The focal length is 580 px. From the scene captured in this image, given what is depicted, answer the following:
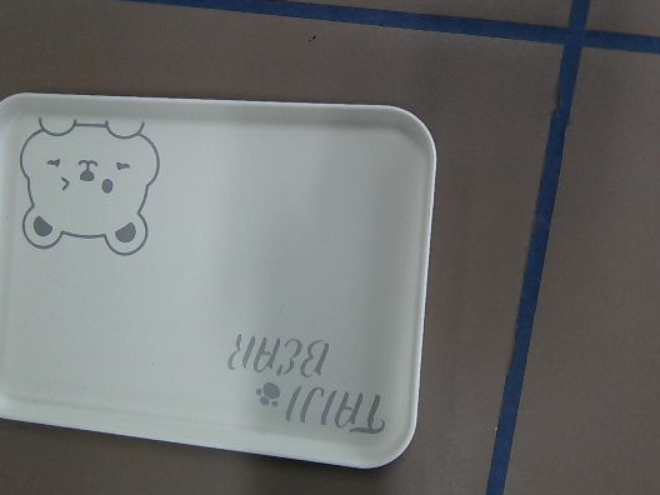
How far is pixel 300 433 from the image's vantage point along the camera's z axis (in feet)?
1.214

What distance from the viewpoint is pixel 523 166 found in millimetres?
348

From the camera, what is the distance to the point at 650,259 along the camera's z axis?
336 mm

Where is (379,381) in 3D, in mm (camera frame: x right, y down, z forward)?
(31, 84, 361)

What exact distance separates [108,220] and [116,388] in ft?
0.372

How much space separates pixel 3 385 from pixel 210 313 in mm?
160

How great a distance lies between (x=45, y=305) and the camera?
401 mm

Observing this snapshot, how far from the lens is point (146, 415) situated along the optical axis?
388 mm

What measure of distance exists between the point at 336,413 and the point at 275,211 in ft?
0.441

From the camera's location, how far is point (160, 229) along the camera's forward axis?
1.271ft

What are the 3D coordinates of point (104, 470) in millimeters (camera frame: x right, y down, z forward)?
(-154, 152, 395)

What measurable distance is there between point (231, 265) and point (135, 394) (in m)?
0.110

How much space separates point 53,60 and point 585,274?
0.378 m

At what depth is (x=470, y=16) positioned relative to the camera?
1.163ft

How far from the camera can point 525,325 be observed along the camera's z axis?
347 mm

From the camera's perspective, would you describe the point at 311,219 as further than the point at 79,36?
No

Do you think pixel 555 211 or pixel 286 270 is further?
pixel 286 270

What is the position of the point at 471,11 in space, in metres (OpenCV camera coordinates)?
(0.087, -0.145, 0.354)

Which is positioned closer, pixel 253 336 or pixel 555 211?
pixel 555 211

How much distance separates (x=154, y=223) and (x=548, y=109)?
261mm

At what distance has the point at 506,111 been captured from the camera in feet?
1.148
